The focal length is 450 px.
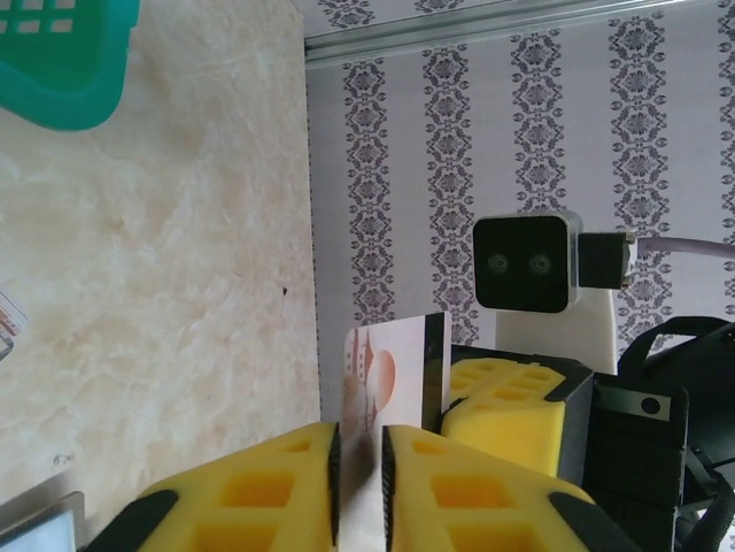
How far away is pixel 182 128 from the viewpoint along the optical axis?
390 mm

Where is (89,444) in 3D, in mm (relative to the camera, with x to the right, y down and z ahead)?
(-173, 105, 286)

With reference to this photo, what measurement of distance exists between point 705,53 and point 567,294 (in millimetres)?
678

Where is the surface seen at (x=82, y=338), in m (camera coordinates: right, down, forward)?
(-0.176, 0.037, 0.284)

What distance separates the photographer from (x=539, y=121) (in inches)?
26.84

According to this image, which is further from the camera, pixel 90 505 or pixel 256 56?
pixel 256 56

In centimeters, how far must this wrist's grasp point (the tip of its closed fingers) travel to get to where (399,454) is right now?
2.0

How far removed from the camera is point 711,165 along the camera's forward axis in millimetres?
623

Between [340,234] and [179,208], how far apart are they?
40.0cm

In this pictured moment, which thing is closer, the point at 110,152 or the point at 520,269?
the point at 520,269

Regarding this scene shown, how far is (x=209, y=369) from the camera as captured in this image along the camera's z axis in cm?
41.7

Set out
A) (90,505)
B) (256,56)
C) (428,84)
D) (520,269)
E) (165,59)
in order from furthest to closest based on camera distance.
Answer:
(428,84) → (256,56) → (165,59) → (90,505) → (520,269)

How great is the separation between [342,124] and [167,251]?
479 mm

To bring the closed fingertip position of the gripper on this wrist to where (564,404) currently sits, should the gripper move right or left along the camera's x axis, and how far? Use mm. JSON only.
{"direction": "right", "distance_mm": 58}

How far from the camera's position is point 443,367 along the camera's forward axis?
12.3cm

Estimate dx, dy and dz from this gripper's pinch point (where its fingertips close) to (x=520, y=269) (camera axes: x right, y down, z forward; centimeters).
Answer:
(6.6, -3.8, 9.4)

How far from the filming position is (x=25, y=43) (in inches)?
7.01

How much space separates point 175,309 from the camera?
1.229 feet

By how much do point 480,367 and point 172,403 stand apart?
0.29m

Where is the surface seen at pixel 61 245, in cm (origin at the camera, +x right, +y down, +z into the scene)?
(-18.2, -2.1, 27.3)

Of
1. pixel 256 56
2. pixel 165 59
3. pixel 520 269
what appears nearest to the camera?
pixel 520 269

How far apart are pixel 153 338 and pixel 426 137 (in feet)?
1.77

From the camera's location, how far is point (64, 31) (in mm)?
179

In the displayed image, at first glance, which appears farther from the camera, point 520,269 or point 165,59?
point 165,59

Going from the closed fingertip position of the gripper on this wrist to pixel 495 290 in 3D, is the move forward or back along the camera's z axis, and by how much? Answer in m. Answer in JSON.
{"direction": "forward", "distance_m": 0.102}

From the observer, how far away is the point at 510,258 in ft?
0.62

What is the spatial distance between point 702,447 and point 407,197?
578 mm
